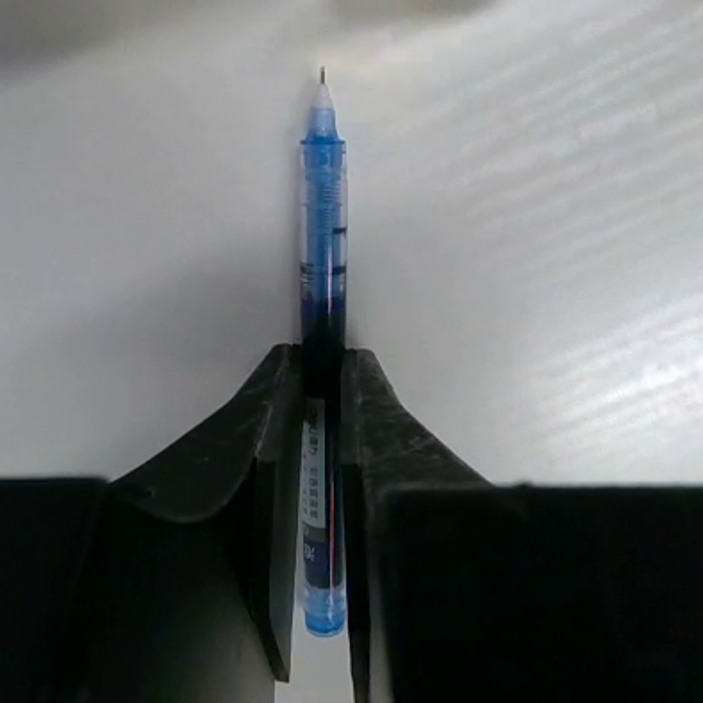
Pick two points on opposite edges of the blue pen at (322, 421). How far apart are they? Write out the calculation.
Real size ~ 12.2 cm
Endpoints: (322, 72), (322, 636)
Size in pixels = 636 - 72 = 564 px
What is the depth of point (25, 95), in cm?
14.2
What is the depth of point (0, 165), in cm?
14.5
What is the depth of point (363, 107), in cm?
14.1
